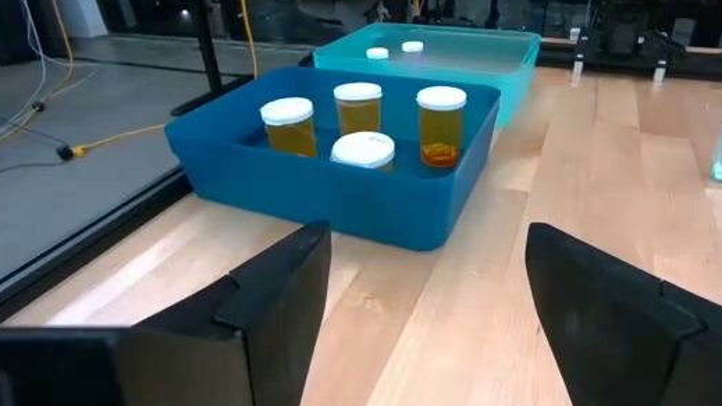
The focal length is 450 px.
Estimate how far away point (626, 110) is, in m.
0.54
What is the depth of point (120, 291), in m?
0.31
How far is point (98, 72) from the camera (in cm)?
334.1
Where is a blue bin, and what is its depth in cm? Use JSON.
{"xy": [394, 209], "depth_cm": 31.2}
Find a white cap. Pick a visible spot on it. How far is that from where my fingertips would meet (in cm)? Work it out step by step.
Where the fingertips would meet: at (432, 246), depth: about 11.0 cm
White cap: at (363, 149), depth: about 32.7 cm
Forward = object depth - fingertip depth = 32.7 - 11.0 = 21.7 cm
Right of the fingertips: about -2.9 cm
Down from the fingertips: about -3.2 cm
Straight-line distance = sqrt(forward^2 + right^2 + down^2) = sqrt(21.7^2 + (-2.9)^2 + (-3.2)^2) = 22.1 cm
